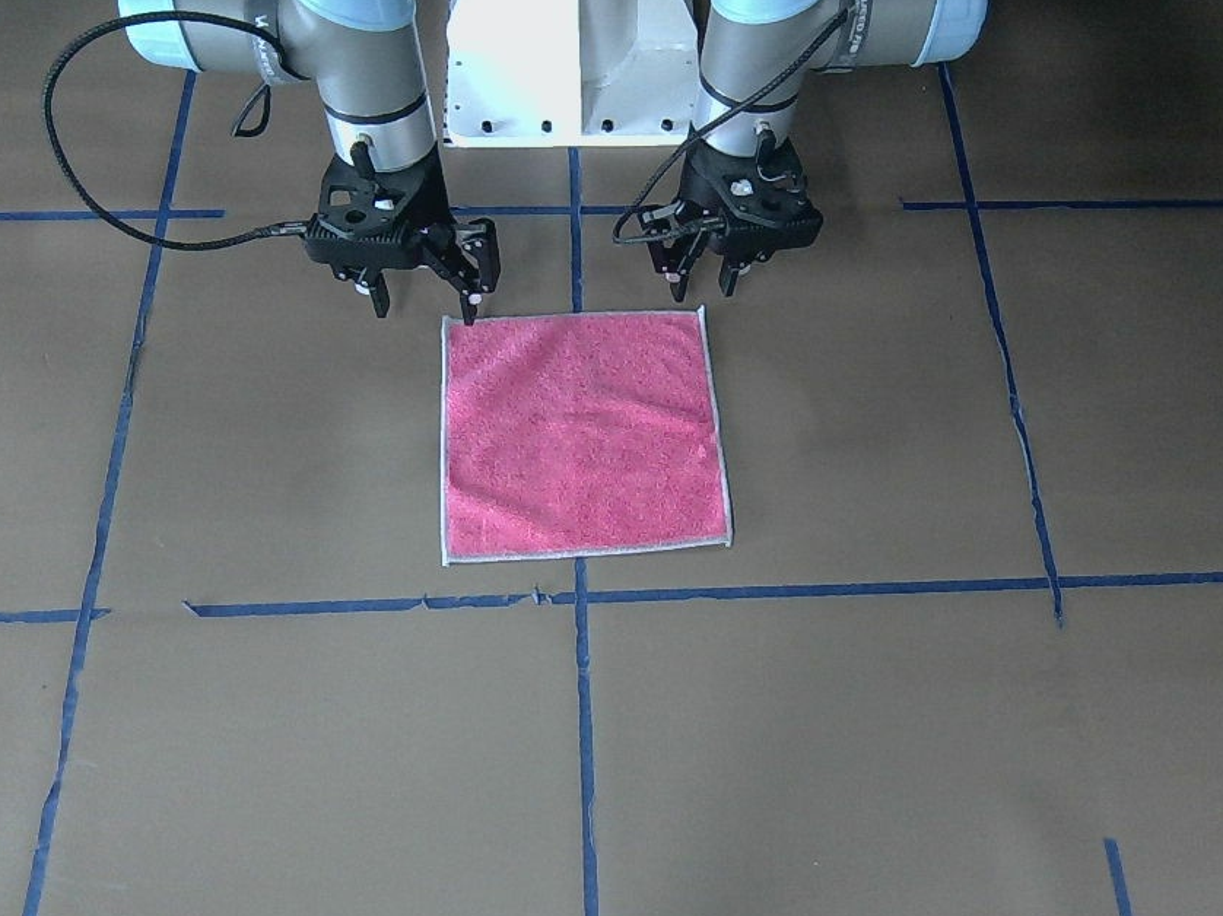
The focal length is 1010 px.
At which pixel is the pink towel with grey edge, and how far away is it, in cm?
(566, 433), 88.8 cm
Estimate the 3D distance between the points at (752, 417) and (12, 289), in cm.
69.0
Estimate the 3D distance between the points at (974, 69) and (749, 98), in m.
0.508
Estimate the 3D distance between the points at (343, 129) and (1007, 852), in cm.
72.6
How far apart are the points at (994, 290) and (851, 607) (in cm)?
36.1
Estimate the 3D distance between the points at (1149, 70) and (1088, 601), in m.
0.641
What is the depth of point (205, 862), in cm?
74.3
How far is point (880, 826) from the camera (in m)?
0.771
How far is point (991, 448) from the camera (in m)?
0.911
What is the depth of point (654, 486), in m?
0.874
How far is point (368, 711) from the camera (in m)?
0.790
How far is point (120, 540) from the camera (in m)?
0.840
